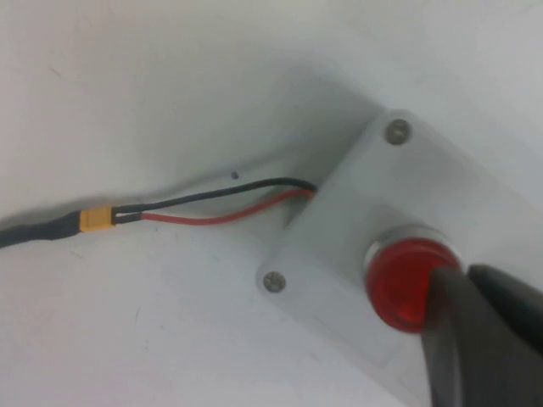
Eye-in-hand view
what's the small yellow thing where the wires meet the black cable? a cable connector
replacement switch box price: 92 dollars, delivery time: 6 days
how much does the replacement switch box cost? the replacement switch box costs 92 dollars.
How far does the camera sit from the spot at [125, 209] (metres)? 0.241
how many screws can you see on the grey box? there are two screws in view.
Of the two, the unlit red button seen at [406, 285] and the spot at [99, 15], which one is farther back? spot at [99, 15]
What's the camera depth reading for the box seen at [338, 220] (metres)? 0.158
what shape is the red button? round
